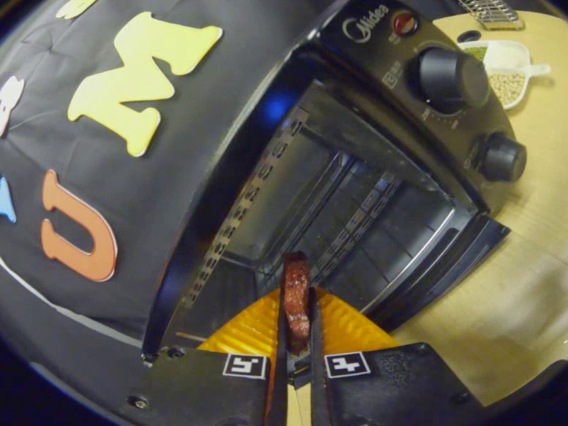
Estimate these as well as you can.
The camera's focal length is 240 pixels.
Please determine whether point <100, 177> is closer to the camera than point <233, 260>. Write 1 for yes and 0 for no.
0
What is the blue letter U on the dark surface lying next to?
The U is orange, not blue; it's beside a yellow M.
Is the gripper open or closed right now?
The gripper is closed around a reddish-brown item.
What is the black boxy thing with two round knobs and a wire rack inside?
It is a toaster oven with its door open.
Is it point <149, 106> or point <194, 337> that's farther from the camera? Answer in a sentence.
Between point <149, 106> and point <194, 337>, the greater distance from the camera belongs to point <149, 106>.
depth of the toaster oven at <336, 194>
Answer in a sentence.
The toaster oven at <336, 194> appears at a camera distance of 11.4 inches.
